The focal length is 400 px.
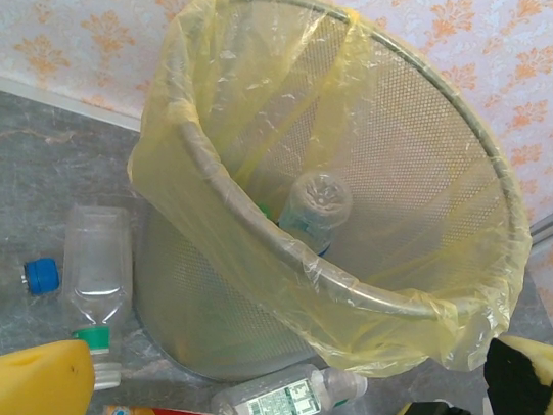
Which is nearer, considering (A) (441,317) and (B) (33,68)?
(A) (441,317)

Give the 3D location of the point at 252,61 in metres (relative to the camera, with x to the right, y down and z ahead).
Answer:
(-0.019, -0.116, 0.322)

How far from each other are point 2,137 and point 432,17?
511mm

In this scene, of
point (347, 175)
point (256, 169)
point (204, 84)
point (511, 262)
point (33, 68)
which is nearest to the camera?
point (511, 262)

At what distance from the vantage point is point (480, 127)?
331 mm

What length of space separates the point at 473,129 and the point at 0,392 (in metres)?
0.35

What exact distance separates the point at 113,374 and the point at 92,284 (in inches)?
3.14

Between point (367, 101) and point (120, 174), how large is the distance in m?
0.30

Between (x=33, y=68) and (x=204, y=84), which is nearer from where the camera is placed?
(x=204, y=84)

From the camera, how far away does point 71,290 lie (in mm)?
349

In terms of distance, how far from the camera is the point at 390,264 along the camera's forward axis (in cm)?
38.2

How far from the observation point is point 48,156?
46.3 centimetres

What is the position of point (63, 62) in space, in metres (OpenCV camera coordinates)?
(-0.265, -0.180, 0.502)

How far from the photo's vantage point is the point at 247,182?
1.528 ft

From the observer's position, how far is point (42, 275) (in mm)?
352

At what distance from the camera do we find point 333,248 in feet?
1.50

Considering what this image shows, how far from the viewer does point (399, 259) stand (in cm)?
37.5

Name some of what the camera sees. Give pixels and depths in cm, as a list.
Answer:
- bin (184, 302): 31.4 cm
